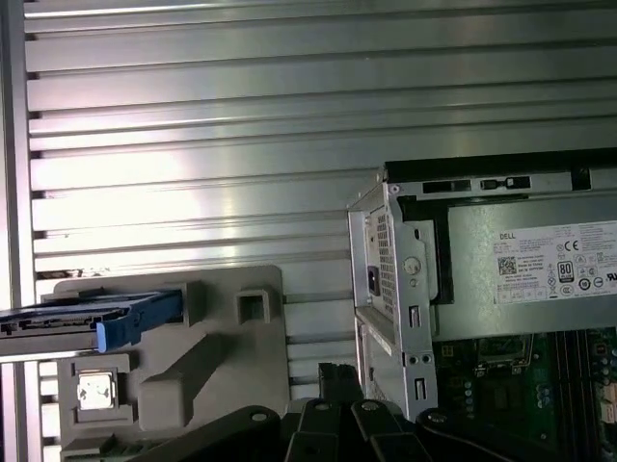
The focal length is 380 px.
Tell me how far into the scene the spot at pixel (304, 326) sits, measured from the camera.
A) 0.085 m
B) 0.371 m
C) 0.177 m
B
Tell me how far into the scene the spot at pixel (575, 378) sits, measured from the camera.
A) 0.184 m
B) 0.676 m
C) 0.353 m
C
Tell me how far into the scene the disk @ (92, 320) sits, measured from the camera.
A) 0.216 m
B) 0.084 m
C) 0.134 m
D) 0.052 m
A
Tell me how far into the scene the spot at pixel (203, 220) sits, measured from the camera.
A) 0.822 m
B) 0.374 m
B
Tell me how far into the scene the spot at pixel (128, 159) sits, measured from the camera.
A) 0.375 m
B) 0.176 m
A
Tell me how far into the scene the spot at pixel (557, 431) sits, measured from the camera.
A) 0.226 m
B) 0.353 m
B
